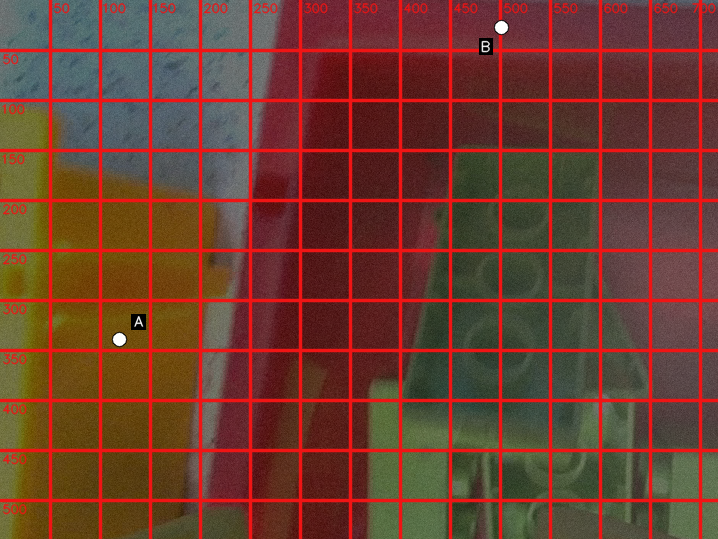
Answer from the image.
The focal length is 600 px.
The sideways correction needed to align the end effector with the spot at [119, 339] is seven centimetres left.
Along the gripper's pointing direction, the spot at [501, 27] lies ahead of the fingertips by three centimetres.
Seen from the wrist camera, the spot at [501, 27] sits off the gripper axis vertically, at seven centimetres up.
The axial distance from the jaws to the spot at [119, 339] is six centimetres.
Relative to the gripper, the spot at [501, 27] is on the right.
